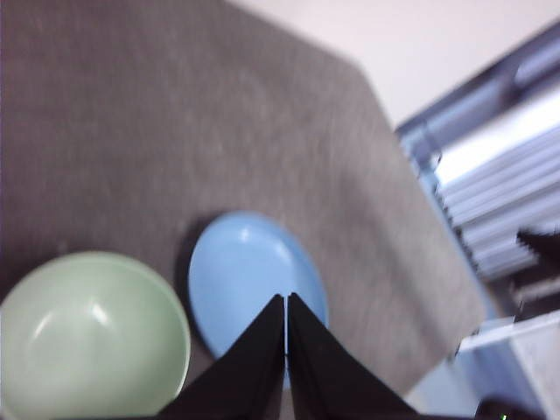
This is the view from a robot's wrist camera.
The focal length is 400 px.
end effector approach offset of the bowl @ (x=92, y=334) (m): 0.168
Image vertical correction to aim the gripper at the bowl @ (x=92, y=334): down
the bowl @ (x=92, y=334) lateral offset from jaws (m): left by 0.161
